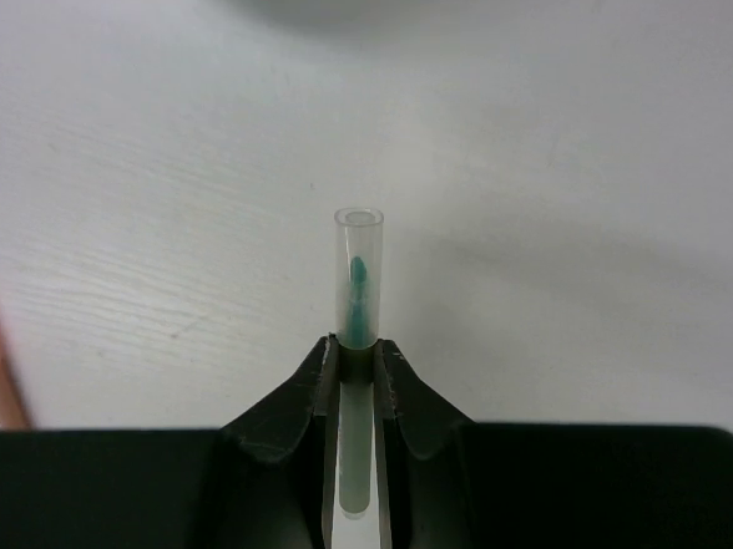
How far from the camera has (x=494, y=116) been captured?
18.2 cm

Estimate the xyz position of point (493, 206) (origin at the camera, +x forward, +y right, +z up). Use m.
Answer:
(0.192, 0.049, 0.027)

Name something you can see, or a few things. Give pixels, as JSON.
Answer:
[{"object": "thin clear-barrelled pen", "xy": [358, 276]}]

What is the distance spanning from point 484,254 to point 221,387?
128 millimetres

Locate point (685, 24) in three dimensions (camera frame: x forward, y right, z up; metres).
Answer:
(0.173, 0.111, 0.087)

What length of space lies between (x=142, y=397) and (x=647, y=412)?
0.23 meters

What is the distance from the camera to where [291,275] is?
0.20 m

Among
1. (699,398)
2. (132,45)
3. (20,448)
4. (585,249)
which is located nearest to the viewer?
(20,448)

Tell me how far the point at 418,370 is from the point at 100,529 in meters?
0.19

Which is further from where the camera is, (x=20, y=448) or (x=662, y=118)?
(x=662, y=118)

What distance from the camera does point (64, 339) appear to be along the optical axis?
20.9cm

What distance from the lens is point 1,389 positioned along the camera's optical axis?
0.701 ft

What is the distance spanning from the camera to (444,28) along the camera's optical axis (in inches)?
6.77

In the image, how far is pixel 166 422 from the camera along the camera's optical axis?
0.731 feet

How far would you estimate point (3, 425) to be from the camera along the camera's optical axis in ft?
0.71

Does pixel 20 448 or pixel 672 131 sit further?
pixel 672 131

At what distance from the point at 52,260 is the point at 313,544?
0.18 m

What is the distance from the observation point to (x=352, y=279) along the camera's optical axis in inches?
5.40
